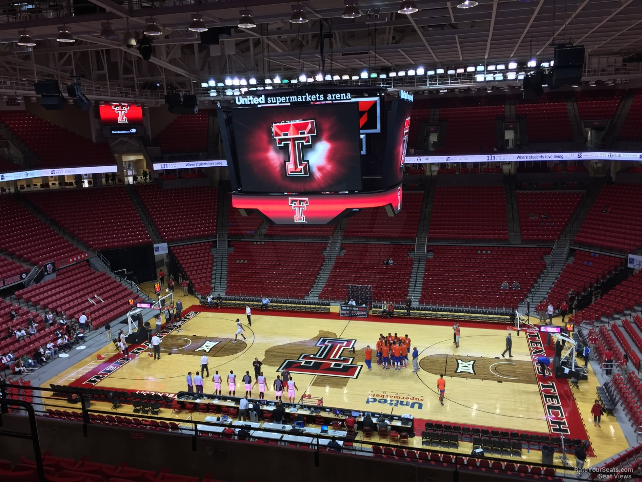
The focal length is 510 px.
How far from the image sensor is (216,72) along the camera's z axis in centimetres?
2991

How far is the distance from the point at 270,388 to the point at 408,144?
2311 cm

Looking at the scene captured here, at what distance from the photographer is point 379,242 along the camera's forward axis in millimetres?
31766

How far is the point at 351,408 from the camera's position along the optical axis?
16.6 m

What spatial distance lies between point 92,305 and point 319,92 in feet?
63.3

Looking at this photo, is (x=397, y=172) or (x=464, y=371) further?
(x=464, y=371)

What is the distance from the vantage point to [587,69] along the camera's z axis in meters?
27.5

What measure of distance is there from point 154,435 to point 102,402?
10.7 m

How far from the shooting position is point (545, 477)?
31.6 feet

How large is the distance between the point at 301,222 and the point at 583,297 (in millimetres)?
17890

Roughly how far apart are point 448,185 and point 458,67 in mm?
9337

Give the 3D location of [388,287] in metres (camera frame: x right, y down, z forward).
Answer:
(3.76, 2.60, 28.44)

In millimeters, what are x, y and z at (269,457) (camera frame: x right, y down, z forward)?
(-837, 3490, 8195)

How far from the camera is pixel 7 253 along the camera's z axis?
85.0 feet

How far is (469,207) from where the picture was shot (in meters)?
32.4

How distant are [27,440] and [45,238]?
22336 millimetres

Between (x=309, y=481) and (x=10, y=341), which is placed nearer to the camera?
(x=309, y=481)

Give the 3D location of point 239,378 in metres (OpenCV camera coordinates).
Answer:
(-3.08, 5.18, 19.16)

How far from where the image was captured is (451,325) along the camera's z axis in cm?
2488

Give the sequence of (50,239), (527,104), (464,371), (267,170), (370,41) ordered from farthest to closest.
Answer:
1. (527,104)
2. (50,239)
3. (370,41)
4. (464,371)
5. (267,170)

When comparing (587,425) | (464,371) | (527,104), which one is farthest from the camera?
(527,104)

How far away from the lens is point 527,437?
540 inches

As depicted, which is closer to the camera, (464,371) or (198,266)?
(464,371)
